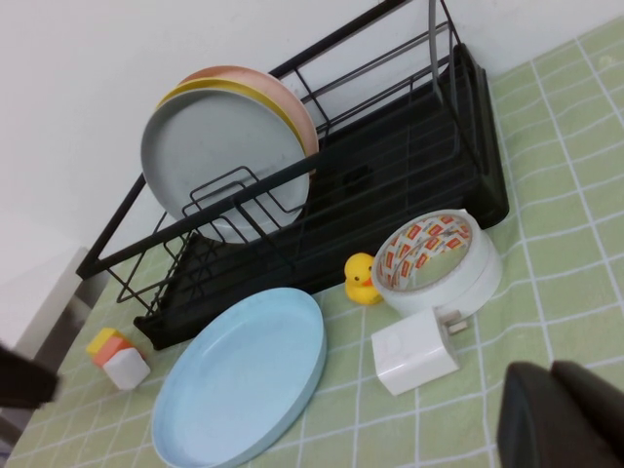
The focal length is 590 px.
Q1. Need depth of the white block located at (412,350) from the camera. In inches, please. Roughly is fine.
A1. 16 in.

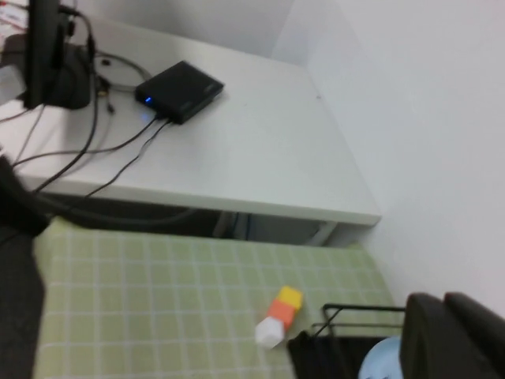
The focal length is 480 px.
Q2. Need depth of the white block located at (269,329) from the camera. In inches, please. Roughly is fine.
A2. 28 in.

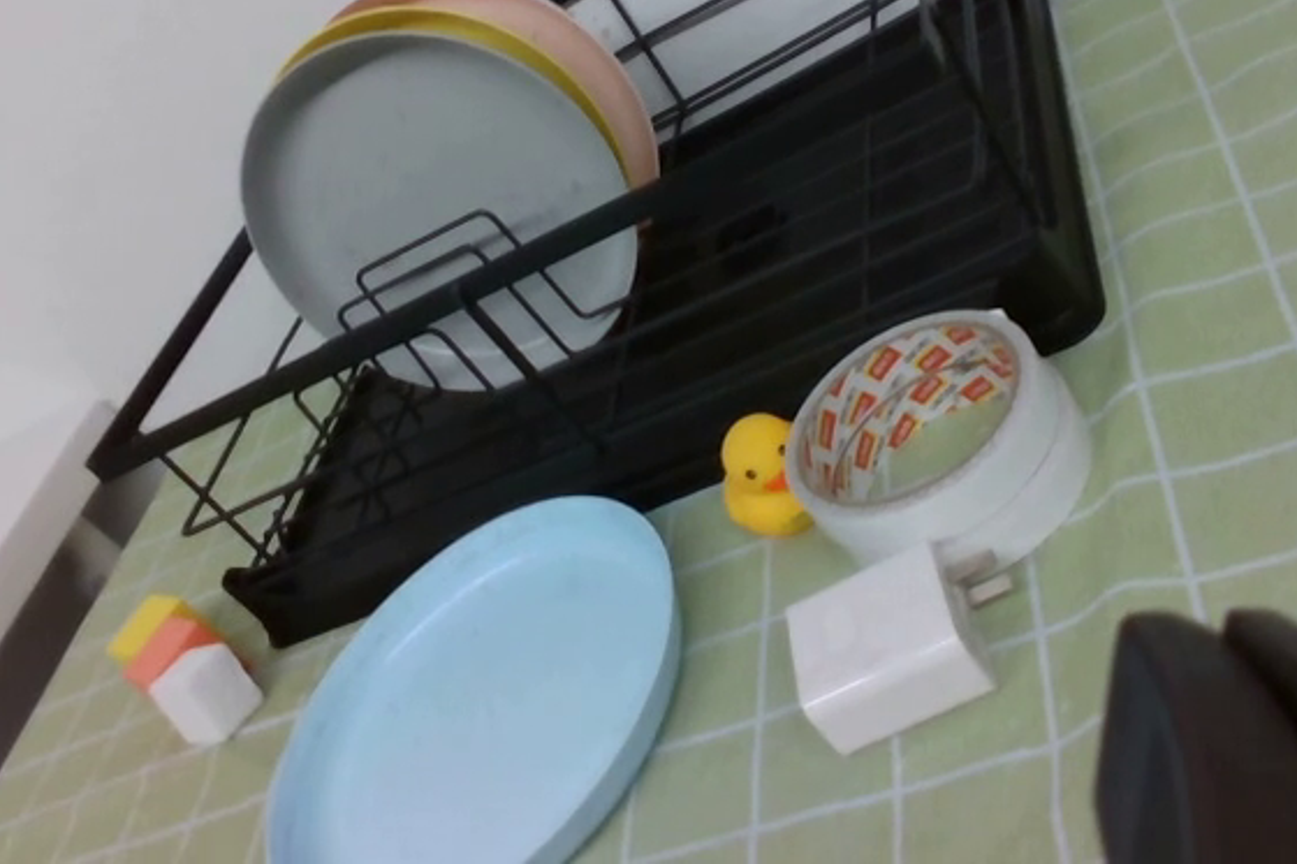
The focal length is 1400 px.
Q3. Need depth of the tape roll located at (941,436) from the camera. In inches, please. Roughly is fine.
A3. 20 in.

